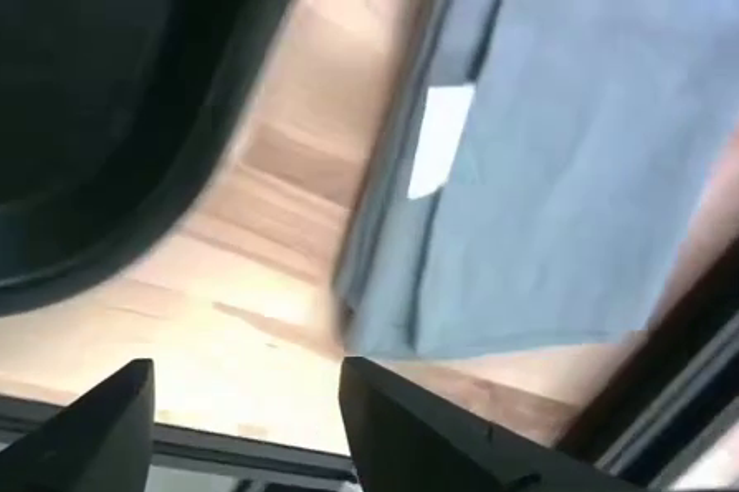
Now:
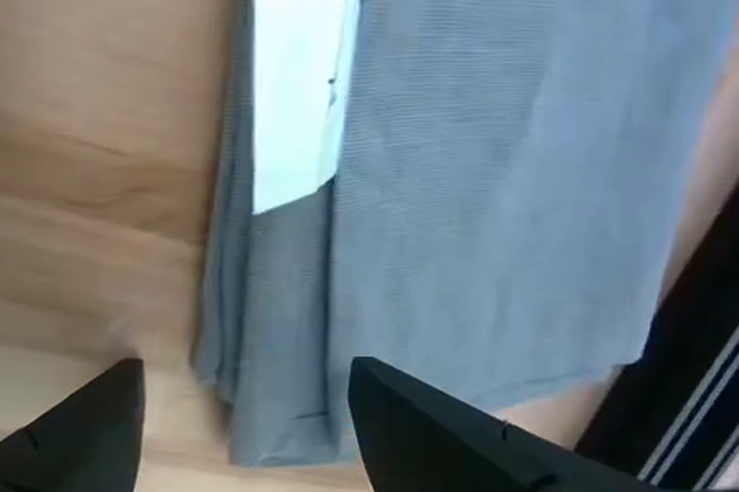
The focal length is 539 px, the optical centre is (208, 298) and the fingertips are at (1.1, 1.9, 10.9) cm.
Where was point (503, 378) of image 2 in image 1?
[532, 326]
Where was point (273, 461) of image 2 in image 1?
[372, 351]
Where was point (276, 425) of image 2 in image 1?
[379, 328]
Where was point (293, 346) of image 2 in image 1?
[397, 278]
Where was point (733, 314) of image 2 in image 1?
[721, 321]
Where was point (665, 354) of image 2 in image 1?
[673, 340]
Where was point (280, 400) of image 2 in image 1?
[384, 312]
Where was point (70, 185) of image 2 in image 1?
[290, 167]
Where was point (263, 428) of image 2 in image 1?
[371, 329]
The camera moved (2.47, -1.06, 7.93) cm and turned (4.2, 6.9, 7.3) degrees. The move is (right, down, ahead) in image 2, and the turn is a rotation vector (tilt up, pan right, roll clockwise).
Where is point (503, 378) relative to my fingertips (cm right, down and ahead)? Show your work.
In image 1: (532, 326)
Lens distortion: small
Without the rotation = (532, 326) rotated by (-4.2, -6.9, -7.3) degrees = (454, 328)
Shift in y = 328 - 378 = -50 px
Pixels from centre = 328 - 298 = 30 px
Depth = (focal length * move down - pixels from centre * move ahead) / shift = (539 * (-1.06) - 30 * 7.93) / (-50) = (-571.34 - 237.9) / (-50) = -809.24 / (-50) = 16.2 cm
Right of the camera: about 9.0 cm
Down from the camera: about 2.5 cm
Offset = (right, down, depth) - fingertips = (9.0, 2.5, 16.2) - (1.1, 1.9, 10.9) = (7.9, 0.6, 5.3) cm
Would the fingertips close on that exact spot? no
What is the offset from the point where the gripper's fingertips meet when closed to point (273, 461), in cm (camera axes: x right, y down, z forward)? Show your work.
In image 1: (372, 351)
Lens distortion: small
Without the rotation = (372, 351) rotated by (-4.2, -6.9, -7.3) degrees = (312, 372)
Shift in y = 372 - 461 = -89 px
Pixels from centre = 372 - 298 = 74 px
Depth = (focal length * move down - pixels from centre * move ahead) / shift = (539 * (-1.06) - 74 * 7.93) / (-89) = (-571.34 - 586.82) / (-89) = -1158.16 / (-89) = 13.0 cm
Right of the camera = (x - centre x) * depth / focal length = (273 - 208) * 13.0 / 539 = 1.6 cm
Down from the camera = (y - centre y) * depth / focal length = (461 - 298) * 13.0 / 539 = 3.9 cm
Offset = (right, down, depth) - fingertips = (1.6, 3.9, 13.0) - (1.1, 1.9, 10.9) = (0.5, 2.0, 2.1) cm
Would the fingertips close on that exact spot? no
